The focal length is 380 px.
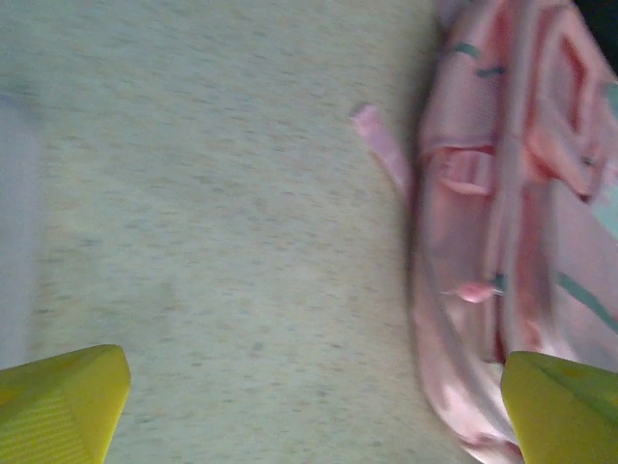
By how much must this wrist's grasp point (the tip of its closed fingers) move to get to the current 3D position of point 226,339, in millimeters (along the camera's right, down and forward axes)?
(-54, 34, 145)

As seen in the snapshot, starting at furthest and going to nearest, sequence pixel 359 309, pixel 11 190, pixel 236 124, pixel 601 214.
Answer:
pixel 601 214
pixel 359 309
pixel 236 124
pixel 11 190

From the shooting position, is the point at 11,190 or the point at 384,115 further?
the point at 384,115

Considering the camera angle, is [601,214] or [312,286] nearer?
[312,286]

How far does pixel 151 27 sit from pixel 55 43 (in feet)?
0.17

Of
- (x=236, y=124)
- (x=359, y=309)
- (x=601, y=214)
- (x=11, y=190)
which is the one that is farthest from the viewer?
(x=601, y=214)

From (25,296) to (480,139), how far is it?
1.018 feet

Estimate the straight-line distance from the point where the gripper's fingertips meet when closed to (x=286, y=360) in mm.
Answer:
176

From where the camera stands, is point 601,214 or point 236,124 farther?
point 601,214

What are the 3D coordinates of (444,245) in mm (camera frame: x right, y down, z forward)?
(104, 10, 287)

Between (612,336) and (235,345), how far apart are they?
0.30m

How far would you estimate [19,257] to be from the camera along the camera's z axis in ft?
0.61

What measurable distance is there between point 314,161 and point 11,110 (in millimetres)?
181

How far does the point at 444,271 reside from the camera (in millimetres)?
282

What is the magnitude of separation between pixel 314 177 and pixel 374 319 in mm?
123

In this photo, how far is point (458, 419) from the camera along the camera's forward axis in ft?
1.01

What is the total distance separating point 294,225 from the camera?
270 millimetres

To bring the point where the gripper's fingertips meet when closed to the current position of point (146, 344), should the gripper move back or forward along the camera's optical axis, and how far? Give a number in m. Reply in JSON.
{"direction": "forward", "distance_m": 0.120}

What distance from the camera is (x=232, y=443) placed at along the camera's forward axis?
0.23 m

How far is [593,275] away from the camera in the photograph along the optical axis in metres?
0.30

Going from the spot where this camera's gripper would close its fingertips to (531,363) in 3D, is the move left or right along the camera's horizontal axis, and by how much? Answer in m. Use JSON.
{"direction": "right", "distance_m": 0.048}

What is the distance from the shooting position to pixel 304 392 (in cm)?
26.5

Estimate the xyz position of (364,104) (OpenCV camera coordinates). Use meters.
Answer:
(0.046, -0.105, 0.312)

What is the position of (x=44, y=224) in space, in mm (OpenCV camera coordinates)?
(-136, -3, 191)

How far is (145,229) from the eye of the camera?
0.22 m

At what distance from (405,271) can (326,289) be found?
0.08 m

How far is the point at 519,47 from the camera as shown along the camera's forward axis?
302 mm
